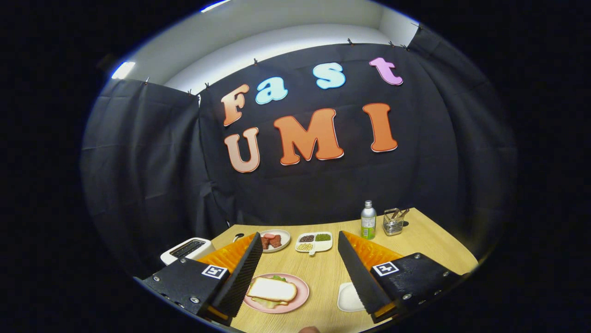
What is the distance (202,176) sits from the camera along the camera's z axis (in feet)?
3.598

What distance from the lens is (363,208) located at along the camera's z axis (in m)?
0.806

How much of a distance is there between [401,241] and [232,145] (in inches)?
48.21

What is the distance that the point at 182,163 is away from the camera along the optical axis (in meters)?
0.951

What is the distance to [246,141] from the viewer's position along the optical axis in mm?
997

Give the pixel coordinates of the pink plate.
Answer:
(302, 293)

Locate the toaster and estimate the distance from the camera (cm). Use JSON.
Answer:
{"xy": [187, 249], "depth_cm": 34.4}

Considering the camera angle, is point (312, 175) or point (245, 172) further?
point (245, 172)

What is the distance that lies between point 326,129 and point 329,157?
18.2 centimetres

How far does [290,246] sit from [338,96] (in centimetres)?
93.2

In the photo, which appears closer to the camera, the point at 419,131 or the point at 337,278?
the point at 337,278

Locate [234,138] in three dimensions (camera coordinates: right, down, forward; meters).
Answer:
(-0.485, -0.286, 1.031)

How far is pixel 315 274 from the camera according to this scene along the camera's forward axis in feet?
1.286

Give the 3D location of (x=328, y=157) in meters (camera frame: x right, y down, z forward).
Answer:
(0.161, -0.095, 0.823)

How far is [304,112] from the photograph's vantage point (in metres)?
0.827

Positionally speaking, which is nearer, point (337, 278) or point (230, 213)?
point (337, 278)

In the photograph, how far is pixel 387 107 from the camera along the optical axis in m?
0.677

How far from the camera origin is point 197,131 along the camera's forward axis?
45.06 inches

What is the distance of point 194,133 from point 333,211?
1382 mm

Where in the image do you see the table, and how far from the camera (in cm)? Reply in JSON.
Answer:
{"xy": [323, 277], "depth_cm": 37.2}

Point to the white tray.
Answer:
(347, 296)
